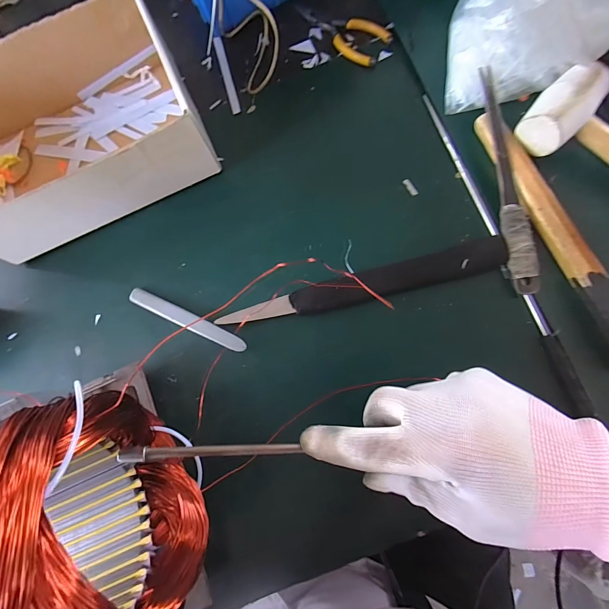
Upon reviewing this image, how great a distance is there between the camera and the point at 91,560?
202 mm

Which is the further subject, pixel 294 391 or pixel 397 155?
pixel 397 155

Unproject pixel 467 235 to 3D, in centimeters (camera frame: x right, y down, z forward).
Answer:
(15.4, -6.5, 32.5)

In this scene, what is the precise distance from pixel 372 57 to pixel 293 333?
308mm

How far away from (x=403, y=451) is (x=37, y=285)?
0.39m

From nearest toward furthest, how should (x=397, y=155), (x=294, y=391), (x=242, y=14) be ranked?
(x=294, y=391), (x=397, y=155), (x=242, y=14)

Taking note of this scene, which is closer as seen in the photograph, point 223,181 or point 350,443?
point 350,443

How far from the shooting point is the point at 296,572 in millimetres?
424

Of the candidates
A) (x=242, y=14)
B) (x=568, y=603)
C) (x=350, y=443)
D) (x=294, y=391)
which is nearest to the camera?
(x=350, y=443)

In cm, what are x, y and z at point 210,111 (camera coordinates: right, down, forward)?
(-10.4, -21.4, 38.1)

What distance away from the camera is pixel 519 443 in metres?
0.17

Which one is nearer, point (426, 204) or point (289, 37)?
point (426, 204)

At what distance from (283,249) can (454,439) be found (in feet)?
0.76

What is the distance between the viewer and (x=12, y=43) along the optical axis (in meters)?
0.34

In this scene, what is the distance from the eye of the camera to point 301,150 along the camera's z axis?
0.36 metres

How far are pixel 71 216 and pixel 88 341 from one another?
0.12 metres

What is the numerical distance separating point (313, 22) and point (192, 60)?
0.15 m

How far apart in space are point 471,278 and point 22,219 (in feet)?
1.37

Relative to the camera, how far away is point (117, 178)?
0.31m

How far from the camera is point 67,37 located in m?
0.35

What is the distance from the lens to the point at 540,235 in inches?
12.18

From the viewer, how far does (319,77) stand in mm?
377

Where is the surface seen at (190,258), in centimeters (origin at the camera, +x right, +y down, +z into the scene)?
(-11.6, -4.7, 34.9)
